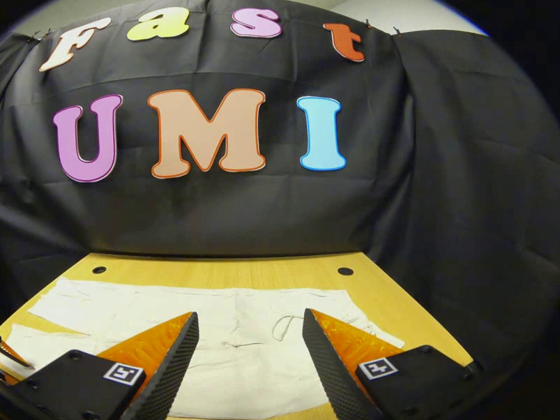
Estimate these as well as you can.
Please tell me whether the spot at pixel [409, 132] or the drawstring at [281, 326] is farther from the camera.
spot at pixel [409, 132]
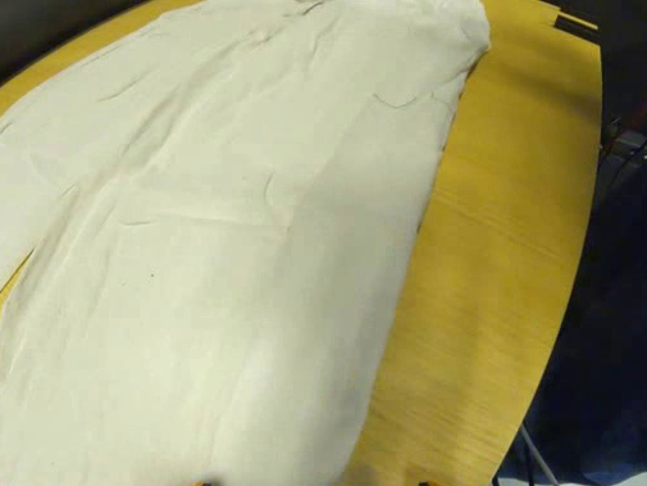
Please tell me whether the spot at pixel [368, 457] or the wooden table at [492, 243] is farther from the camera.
wooden table at [492, 243]
